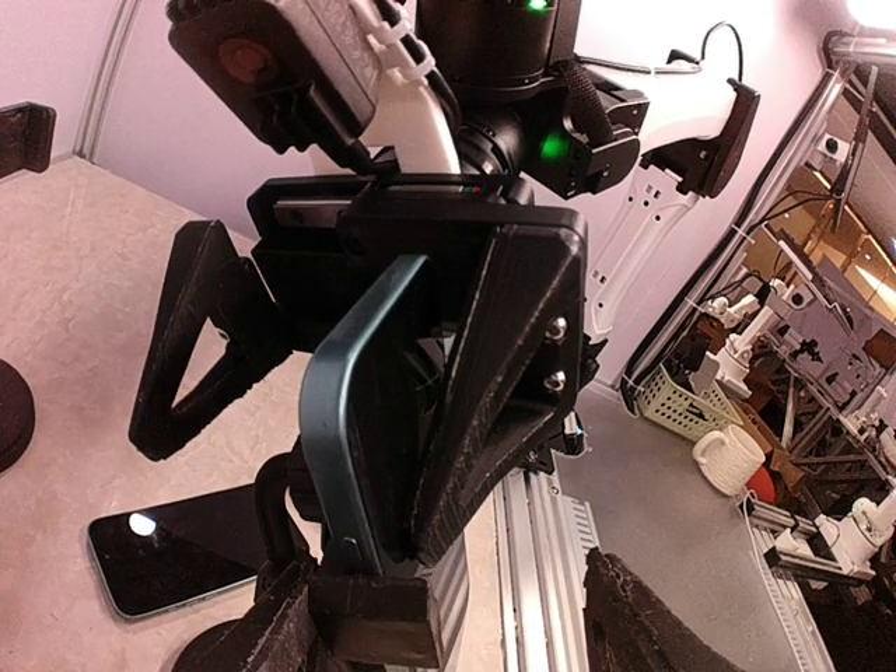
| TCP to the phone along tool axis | 0.11 m |
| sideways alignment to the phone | left by 0.17 m |
